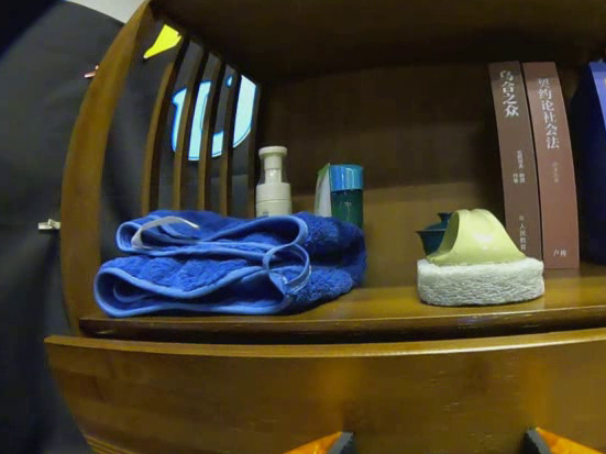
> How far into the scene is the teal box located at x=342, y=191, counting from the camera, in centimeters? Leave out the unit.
40.0
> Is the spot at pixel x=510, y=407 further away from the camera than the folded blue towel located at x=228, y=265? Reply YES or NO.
NO
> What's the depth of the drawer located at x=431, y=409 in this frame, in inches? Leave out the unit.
4.4
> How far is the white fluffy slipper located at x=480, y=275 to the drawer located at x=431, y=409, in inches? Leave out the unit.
3.3
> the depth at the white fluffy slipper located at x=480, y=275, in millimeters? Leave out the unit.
161
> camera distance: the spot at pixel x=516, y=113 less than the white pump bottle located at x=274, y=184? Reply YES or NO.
YES
